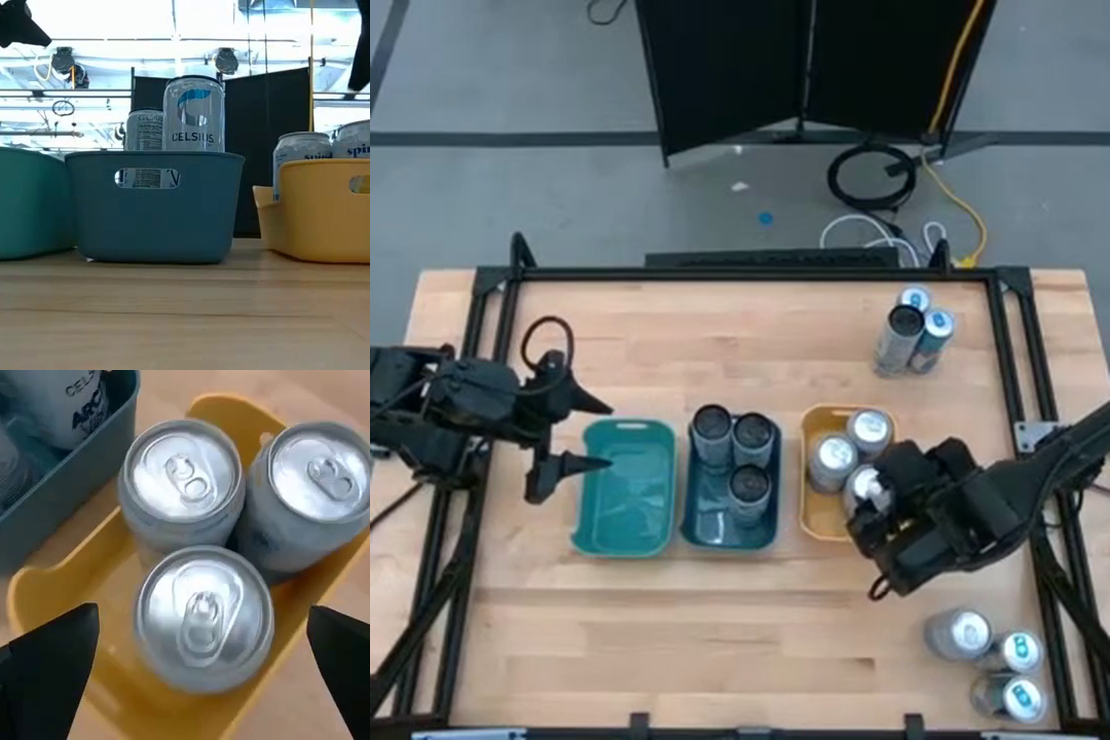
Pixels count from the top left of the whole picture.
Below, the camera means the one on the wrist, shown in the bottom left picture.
Query: What's the distance between the gripper's fingertips and the cans at (201, 617)?
[A] 44 mm
[B] 17 mm
[C] 27 mm
Result: C
